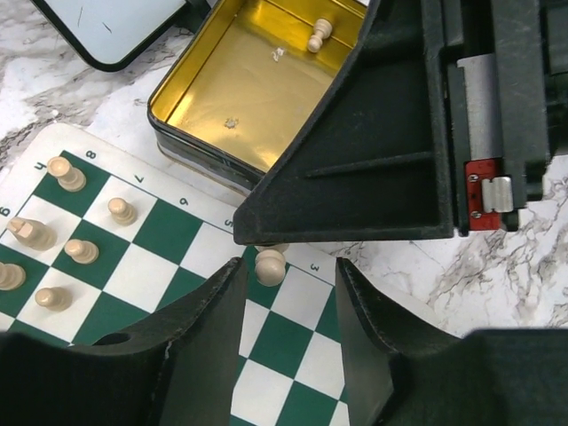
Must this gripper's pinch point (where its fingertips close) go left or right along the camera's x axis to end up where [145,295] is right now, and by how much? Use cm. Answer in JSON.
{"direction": "left", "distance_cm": 9.8}

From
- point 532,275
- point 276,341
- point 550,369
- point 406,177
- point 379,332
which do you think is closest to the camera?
point 550,369

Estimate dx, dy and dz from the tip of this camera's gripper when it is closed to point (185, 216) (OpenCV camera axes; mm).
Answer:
(-75, -18, 140)

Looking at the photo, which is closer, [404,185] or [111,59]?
[404,185]

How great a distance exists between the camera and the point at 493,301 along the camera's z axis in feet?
1.048

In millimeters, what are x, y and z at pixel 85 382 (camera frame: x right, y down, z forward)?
(-23, 20, 46)

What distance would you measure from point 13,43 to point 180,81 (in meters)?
0.130

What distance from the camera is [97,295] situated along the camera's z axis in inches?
10.45

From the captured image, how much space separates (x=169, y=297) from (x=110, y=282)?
0.132ft

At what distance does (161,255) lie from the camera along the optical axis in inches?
10.99

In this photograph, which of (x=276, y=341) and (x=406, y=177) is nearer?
(x=406, y=177)

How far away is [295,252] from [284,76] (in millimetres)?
150

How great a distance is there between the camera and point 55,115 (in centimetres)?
29.1

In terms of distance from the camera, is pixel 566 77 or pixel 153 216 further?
pixel 153 216

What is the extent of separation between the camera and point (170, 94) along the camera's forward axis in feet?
0.921

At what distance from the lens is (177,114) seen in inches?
11.94

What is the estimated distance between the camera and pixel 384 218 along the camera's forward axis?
4.76 inches

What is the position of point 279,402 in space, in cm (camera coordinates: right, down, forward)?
(-0.3, 13.4, 26.9)

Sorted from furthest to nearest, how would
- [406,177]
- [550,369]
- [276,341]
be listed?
[276,341] > [406,177] > [550,369]

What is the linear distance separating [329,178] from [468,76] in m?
0.052

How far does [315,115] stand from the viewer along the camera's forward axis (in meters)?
0.130

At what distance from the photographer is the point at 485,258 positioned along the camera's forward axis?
32.8 cm

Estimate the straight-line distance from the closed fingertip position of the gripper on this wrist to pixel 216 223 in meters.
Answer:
0.152

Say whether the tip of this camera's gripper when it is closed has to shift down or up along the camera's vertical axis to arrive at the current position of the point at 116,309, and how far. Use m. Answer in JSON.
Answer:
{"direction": "down", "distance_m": 0.045}

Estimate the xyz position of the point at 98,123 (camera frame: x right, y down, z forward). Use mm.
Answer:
(-138, -66, 295)

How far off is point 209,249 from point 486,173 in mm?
218

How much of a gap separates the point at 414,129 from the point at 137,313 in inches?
8.89
